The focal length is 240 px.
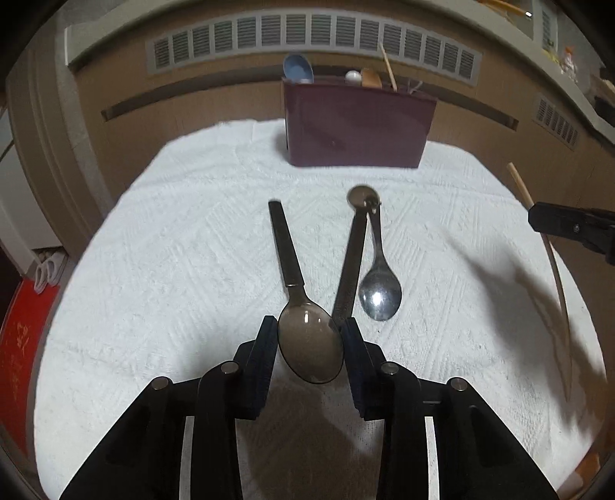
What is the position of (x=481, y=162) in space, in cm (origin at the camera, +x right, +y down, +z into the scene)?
(38.1, -21.4, 38.3)

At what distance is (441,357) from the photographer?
0.119m

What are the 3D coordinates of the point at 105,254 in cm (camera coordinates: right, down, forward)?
(-19.6, -0.5, 16.7)

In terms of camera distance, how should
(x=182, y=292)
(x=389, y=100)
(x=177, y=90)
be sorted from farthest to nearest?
(x=177, y=90)
(x=389, y=100)
(x=182, y=292)

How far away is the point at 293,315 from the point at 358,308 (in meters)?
0.041

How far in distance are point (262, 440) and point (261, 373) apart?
1.88 inches

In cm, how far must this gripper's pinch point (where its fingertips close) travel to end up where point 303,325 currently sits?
0.3

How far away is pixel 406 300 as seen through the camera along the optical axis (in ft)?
0.484

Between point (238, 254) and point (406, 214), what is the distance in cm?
15.7

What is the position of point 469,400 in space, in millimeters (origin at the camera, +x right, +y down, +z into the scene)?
(52, 46, 53)

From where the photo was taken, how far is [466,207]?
229 millimetres

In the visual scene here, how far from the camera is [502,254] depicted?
180 millimetres

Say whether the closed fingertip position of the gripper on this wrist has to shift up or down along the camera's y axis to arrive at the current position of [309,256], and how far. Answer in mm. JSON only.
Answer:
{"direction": "up", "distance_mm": 37}

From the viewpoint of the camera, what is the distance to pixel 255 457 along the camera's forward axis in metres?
0.083

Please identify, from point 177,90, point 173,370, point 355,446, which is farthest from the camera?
point 177,90

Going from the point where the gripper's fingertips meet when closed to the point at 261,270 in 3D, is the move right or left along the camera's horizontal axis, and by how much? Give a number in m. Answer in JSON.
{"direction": "left", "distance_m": 0.032}

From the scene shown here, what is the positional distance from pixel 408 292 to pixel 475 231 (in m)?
0.127

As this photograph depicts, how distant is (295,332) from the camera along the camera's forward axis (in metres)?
0.126

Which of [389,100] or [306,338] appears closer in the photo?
[306,338]

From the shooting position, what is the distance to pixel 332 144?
246mm

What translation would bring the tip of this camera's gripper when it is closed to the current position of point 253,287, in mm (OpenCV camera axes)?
(-36, -17, 21)

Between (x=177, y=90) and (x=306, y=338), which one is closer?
(x=306, y=338)

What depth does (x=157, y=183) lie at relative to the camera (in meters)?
0.246

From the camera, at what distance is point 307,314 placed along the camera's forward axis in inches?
5.30

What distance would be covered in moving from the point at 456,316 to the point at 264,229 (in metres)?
0.161

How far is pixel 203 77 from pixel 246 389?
1.418ft
